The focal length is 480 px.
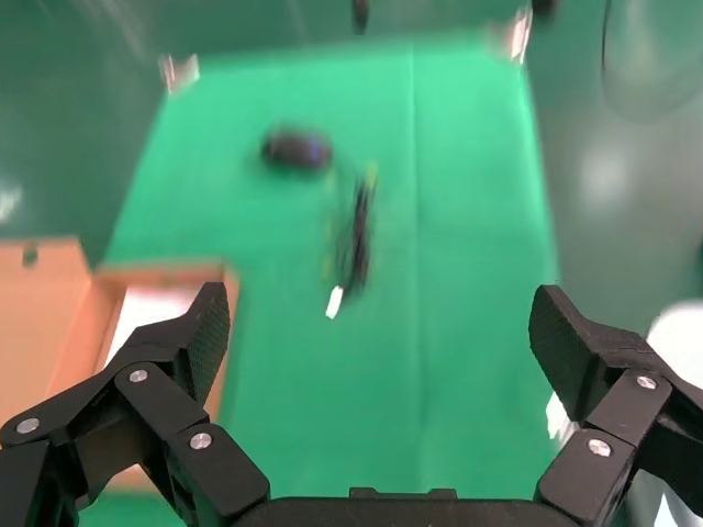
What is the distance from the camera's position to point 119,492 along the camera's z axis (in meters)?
0.48

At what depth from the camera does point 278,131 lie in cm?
70.6

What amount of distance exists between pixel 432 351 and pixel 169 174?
1.494 feet

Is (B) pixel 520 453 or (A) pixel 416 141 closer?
(B) pixel 520 453

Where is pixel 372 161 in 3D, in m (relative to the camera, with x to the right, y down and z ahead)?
(0.029, -0.138, 0.651)

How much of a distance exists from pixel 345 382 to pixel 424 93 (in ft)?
1.43

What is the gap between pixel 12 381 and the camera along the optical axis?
1.738 ft

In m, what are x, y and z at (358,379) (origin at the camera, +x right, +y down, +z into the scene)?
(0.008, 0.124, 0.510)

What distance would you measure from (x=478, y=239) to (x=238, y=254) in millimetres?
298

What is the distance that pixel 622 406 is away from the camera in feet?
0.31

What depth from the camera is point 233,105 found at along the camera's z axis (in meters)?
0.75

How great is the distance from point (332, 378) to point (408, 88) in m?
0.44

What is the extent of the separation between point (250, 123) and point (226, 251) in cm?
22.5

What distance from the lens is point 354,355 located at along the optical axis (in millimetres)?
524

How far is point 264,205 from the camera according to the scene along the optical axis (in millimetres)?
642

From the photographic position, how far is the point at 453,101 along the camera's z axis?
0.69 m

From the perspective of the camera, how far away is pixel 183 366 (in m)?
0.12

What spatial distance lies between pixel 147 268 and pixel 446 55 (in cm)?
53.5

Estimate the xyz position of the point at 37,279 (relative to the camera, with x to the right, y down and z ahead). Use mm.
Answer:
(-397, 20, 602)

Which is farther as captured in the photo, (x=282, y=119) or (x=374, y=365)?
(x=282, y=119)
